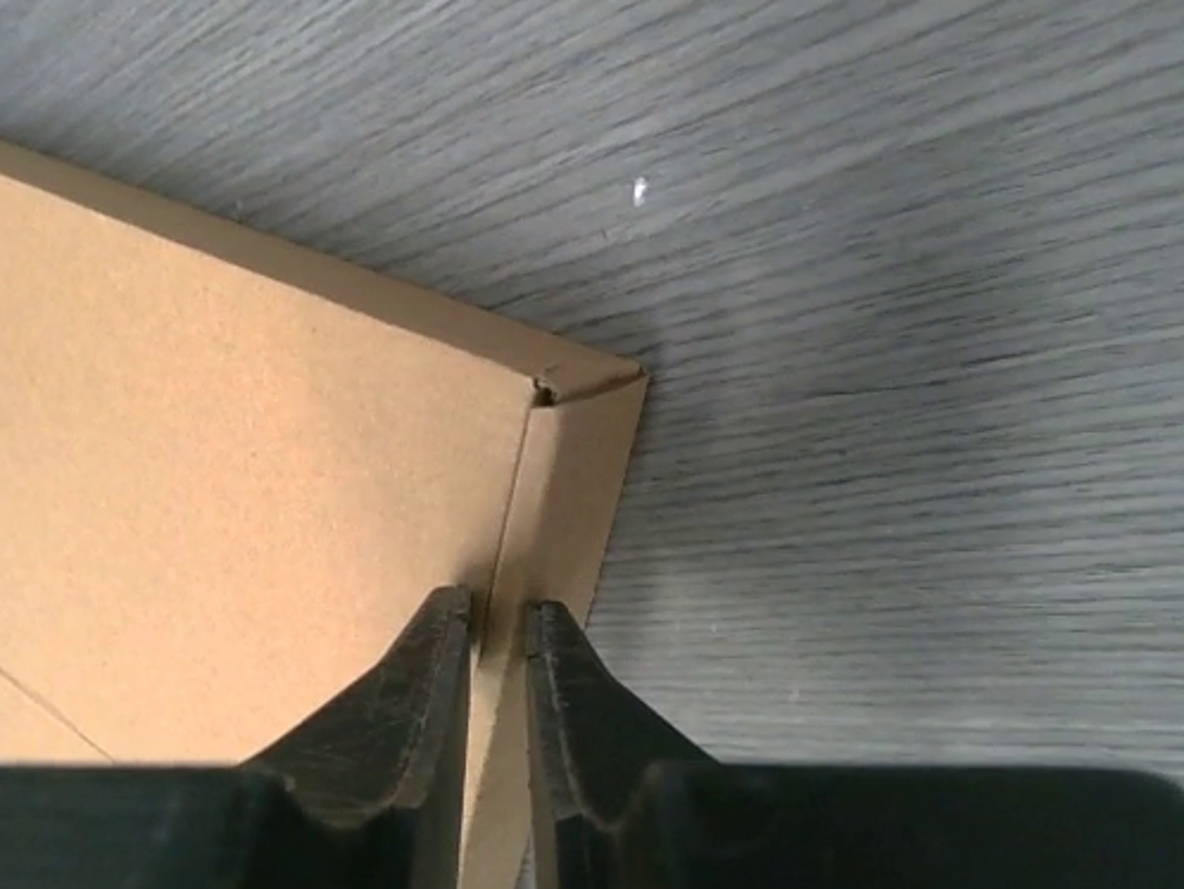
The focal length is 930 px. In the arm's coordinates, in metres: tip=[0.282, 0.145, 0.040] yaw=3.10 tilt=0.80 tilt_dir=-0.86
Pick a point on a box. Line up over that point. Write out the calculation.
Box: pixel (191, 448)
Going straight down, the gripper lands at: (497, 617)
Gap right in the image ≈ -0.067 m
Gap up in the image ≈ 0.019 m
Image right, in the arm's axes = (cos(yaw), sin(yaw)) = (cos(3.10), sin(3.10)) = (-0.999, 0.042)
Image up, in the arm's axes = (-sin(yaw), cos(yaw)) = (-0.042, -0.999)
Move = gap right × image right + gap up × image up = -0.067 × (-0.999, 0.042) + 0.019 × (-0.042, -0.999) = (0.066, -0.022) m
Target = tip + move = (0.282, 0.145) + (0.066, -0.022) = (0.348, 0.123) m
Distance to move = √(0.066² + (-0.022)²) = 0.070 m
Lined up before the move (within 0.02 m)? 0.070 ≥ 0.02, so no
